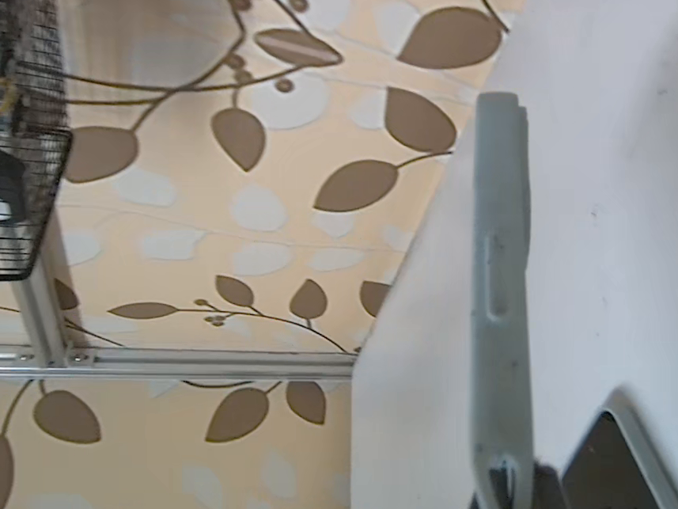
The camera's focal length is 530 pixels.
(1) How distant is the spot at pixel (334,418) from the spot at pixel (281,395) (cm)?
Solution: 9.4
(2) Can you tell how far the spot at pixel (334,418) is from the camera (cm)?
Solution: 97.4
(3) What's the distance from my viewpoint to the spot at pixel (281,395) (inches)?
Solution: 38.7
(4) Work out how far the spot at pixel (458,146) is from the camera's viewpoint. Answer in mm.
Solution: 566
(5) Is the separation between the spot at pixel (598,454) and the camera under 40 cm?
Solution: yes
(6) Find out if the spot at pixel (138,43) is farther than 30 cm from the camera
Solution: yes
